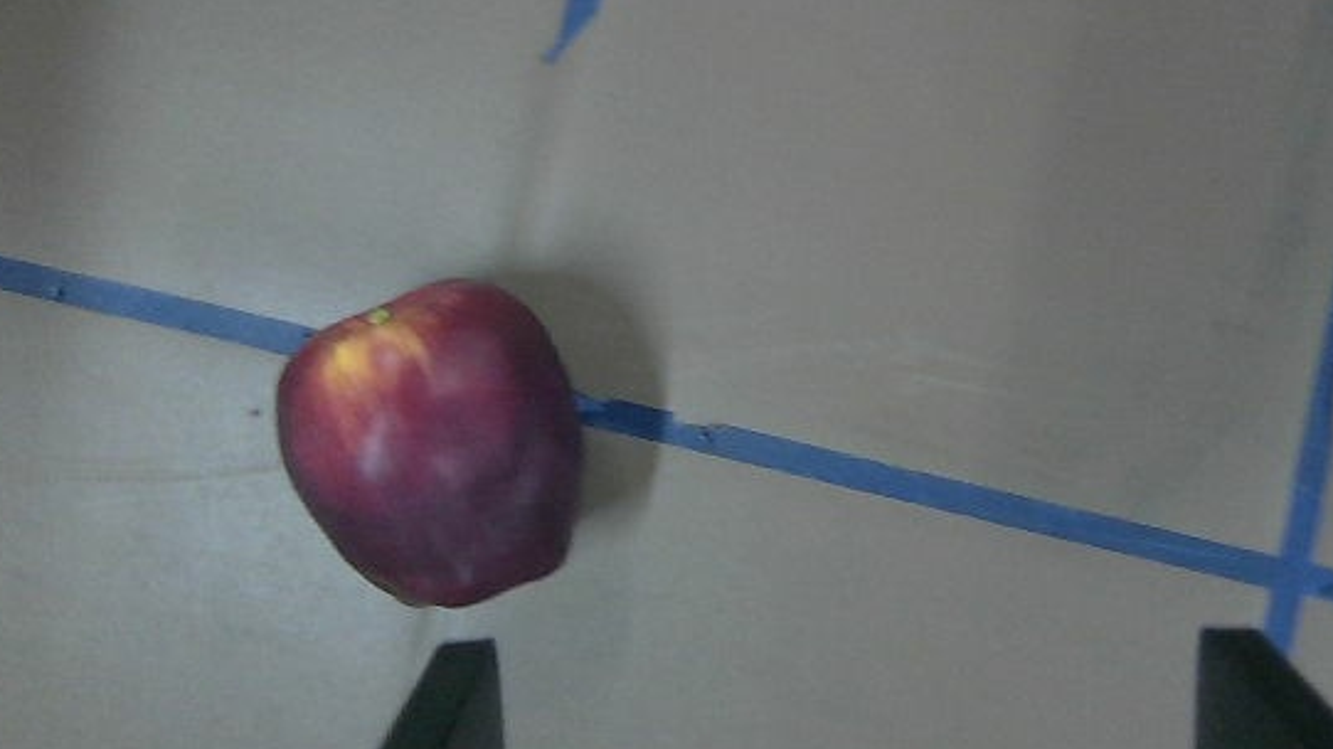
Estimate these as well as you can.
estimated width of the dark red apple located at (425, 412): 0.071 metres
